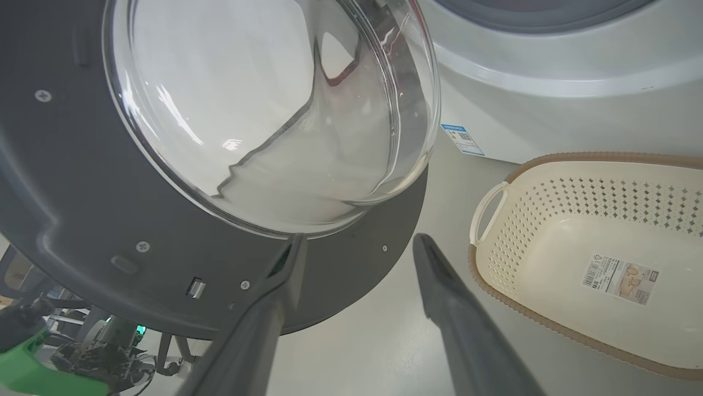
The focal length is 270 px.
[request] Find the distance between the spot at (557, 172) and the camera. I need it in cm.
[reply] 38.0 cm
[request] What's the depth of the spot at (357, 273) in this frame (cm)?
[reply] 27.7 cm
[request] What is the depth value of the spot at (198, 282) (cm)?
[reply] 17.8 cm
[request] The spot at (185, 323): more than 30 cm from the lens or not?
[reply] no
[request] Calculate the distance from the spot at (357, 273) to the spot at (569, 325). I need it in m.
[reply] 0.321 m
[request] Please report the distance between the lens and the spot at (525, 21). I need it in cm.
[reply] 28.6 cm
